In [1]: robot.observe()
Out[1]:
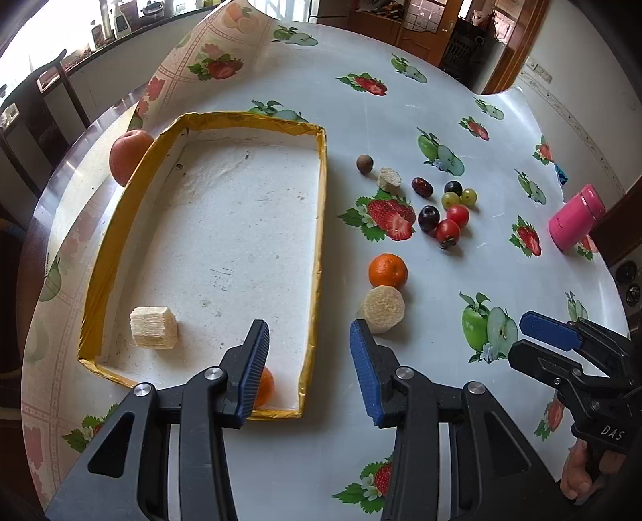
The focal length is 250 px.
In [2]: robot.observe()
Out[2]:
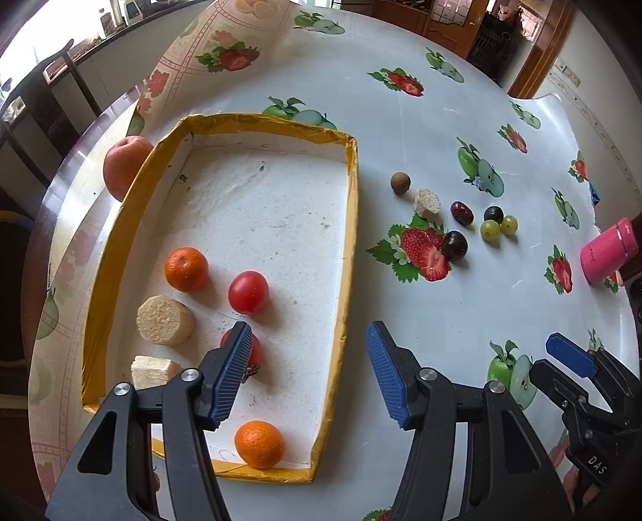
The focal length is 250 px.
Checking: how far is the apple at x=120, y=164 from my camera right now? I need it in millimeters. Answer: Approx. 172 mm.
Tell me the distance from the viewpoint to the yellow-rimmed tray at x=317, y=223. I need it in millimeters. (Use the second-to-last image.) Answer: Approx. 206 mm.
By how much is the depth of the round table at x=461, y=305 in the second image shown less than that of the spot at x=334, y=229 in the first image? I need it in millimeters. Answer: 47 mm.
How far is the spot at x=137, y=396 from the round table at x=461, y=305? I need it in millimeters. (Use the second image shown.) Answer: Approx. 248 mm.
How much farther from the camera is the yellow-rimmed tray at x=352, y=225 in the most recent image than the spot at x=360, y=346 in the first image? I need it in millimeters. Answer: 82 mm.
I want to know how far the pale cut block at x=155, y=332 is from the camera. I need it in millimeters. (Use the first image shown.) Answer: Approx. 154 mm.
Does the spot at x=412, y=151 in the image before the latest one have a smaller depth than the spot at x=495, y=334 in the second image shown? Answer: No.
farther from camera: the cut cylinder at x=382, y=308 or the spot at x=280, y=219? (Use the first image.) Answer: The spot at x=280, y=219.
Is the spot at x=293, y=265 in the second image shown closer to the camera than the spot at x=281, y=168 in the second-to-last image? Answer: Yes.
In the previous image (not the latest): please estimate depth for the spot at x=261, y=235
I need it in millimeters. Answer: Approx. 233 mm.
